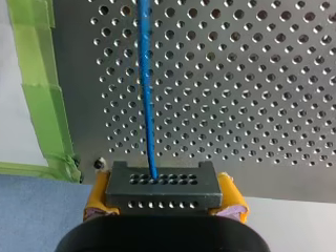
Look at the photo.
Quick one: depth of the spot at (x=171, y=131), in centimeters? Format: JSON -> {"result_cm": 36.6}
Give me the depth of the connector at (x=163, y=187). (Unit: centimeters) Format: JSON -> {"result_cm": 11.3}
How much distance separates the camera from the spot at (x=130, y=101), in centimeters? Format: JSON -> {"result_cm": 34.5}
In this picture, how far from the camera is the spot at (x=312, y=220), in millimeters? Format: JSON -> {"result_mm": 695}
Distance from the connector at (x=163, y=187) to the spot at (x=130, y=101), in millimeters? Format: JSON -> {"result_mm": 241}
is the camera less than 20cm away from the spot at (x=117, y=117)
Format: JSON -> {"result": false}
